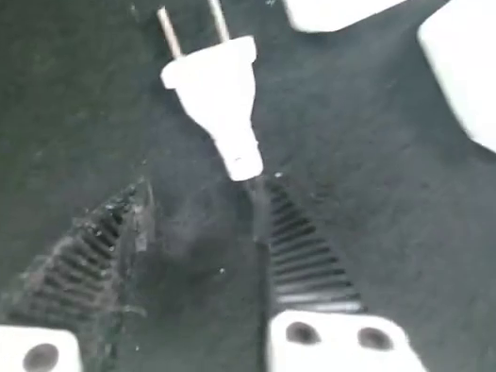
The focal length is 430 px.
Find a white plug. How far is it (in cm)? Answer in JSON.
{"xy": [213, 88], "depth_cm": 11.0}
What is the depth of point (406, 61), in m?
0.127
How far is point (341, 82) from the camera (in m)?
0.127
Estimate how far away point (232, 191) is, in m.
0.134
